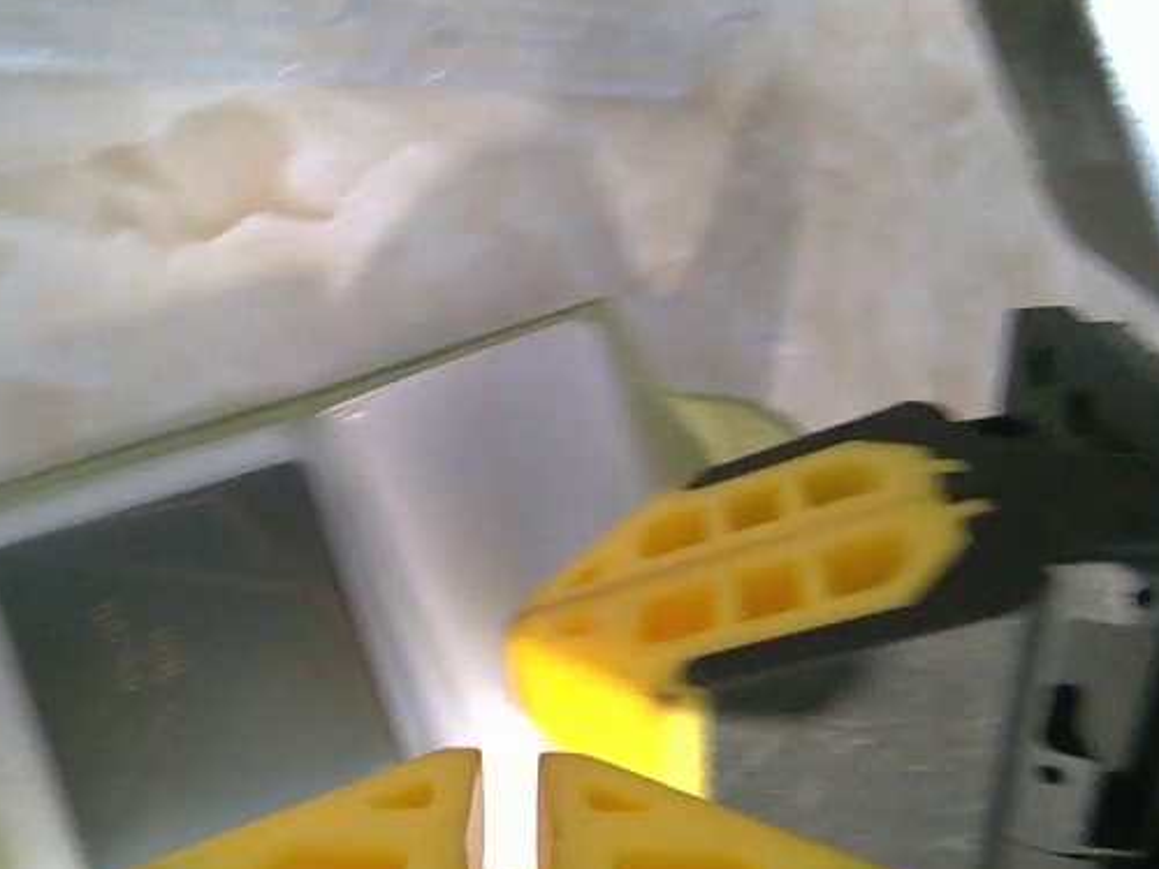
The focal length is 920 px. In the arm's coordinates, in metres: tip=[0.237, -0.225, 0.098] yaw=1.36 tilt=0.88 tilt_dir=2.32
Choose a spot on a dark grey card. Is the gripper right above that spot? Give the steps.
Dark grey card: at (175, 656)
Where the gripper would land: (241, 745)
Gap right in the image ~ -0.014 m
Gap up in the image ~ 0.016 m
Image right, in the arm's axes = (cos(yaw), sin(yaw)) = (cos(1.36), sin(1.36)) = (0.209, 0.978)
Image up, in the arm's axes = (-sin(yaw), cos(yaw)) = (-0.978, 0.209)
Move = gap right * image right + gap up * image up = -0.014 * (0.209, 0.978) + 0.016 * (-0.978, 0.209) = (-0.019, -0.010) m
Goal = tip + move = (0.237, -0.225) + (-0.019, -0.010) = (0.218, -0.235) m
Distance to move = sqrt((-0.019)**2 + (-0.010)**2) = 0.021 m
Lined up (within 0.02 m)? 0.021 >= 0.02, so no
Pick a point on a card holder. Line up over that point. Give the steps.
Card holder: at (474, 446)
Where the gripper would land: (241, 745)
Gap right in the image ~ 0.045 m
Gap up in the image ~ 0.061 m
Image right, in the arm's axes = (cos(yaw), sin(yaw)) = (cos(1.36), sin(1.36)) = (0.209, 0.978)
Image up, in the arm's axes = (-sin(yaw), cos(yaw)) = (-0.978, 0.209)
Move = gap right * image right + gap up * image up = 0.045 * (0.209, 0.978) + 0.061 * (-0.978, 0.209) = (-0.050, 0.057) m
Goal = tip + move = (0.237, -0.225) + (-0.050, 0.057) = (0.187, -0.168) m
Distance to move = sqrt((-0.050)**2 + 0.057**2) = 0.076 m
Already lined up (within 0.02 m)? 0.076 >= 0.02, so no
